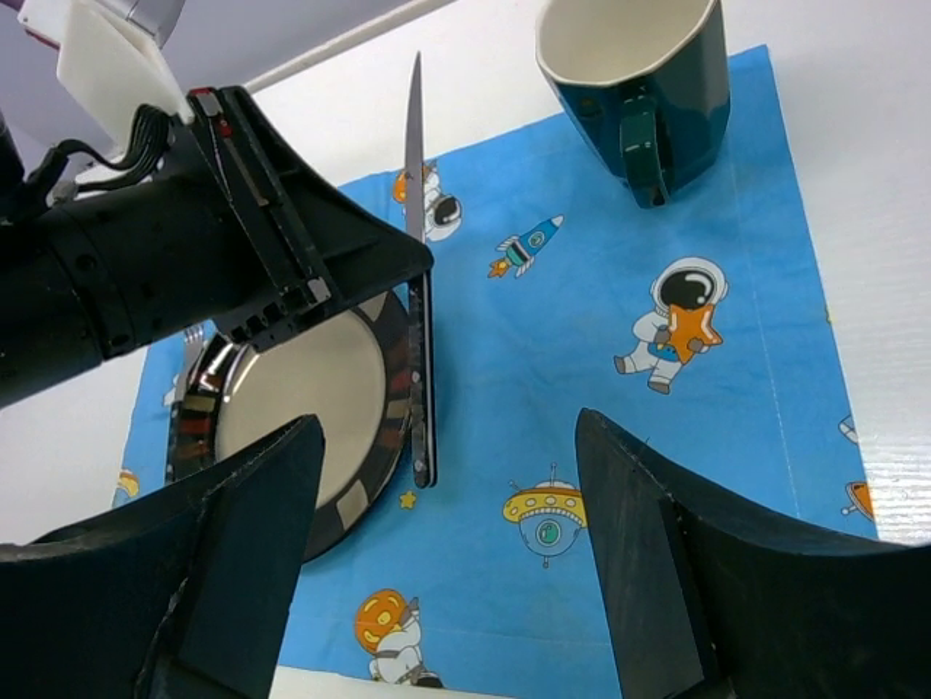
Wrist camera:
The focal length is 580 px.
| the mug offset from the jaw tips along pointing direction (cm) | 17.1 |
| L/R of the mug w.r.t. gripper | right |
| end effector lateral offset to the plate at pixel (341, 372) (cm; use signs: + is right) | -8.4 |
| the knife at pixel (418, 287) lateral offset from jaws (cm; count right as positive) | -2.0 |
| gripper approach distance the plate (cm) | 17.2 |
